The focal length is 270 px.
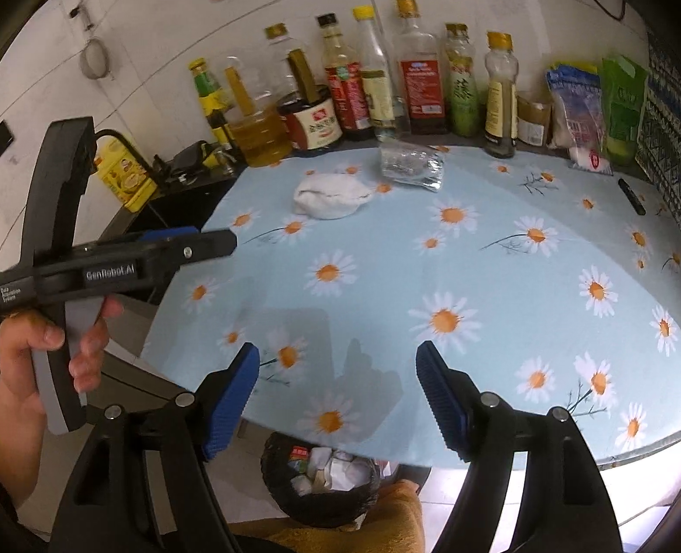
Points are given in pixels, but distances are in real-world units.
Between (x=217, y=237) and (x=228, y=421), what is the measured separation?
0.114 metres

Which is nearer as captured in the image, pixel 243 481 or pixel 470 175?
pixel 470 175

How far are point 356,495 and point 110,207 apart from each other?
3.311 ft

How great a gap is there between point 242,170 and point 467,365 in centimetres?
52.8

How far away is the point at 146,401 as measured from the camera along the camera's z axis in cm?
71.5

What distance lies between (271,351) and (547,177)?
42.9cm

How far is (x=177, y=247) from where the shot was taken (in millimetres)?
127

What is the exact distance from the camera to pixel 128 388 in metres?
0.645

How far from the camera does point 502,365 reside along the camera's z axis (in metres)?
0.185

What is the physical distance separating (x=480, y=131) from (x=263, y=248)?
41.0 centimetres

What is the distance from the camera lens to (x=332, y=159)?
427 millimetres

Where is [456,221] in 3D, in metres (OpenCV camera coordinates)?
(0.132, -0.063, 0.282)

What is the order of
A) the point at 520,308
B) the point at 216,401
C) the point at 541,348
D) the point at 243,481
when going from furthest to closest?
the point at 243,481
the point at 520,308
the point at 541,348
the point at 216,401

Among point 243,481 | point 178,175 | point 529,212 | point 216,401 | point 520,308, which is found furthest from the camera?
point 243,481

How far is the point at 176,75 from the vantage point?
407mm

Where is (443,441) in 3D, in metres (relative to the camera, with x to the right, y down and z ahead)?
(0.080, 0.127, 0.167)

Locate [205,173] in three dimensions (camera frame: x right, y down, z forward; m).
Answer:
(-0.335, -0.257, 0.570)

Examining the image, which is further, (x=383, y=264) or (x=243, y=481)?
(x=243, y=481)

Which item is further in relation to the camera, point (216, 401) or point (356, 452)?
point (356, 452)

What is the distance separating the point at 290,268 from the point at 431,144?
303 mm

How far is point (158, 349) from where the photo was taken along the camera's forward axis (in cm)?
29.1

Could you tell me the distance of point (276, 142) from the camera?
458 millimetres

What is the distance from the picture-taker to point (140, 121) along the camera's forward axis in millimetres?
523
